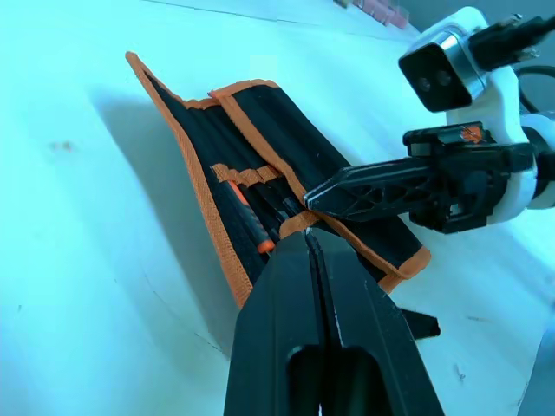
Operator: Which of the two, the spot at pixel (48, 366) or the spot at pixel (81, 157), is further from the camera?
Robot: spot at pixel (81, 157)
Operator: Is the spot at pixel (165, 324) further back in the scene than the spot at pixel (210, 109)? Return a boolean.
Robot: False
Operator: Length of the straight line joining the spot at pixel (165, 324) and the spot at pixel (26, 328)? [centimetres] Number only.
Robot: 4.3
